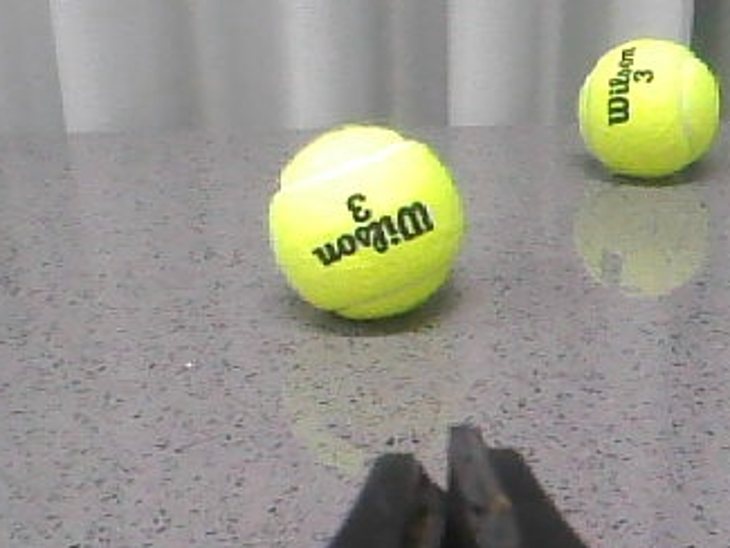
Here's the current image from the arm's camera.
How far off is the spot at column 268, row 252 from whoever took this picture, in centimeters? No need to be exact. Leave out the unit.
47

Which is more close to camera, the spot at column 477, row 28 or the spot at column 430, row 439?
spot at column 430, row 439

Is a ball visible? Reply YES or NO.
YES

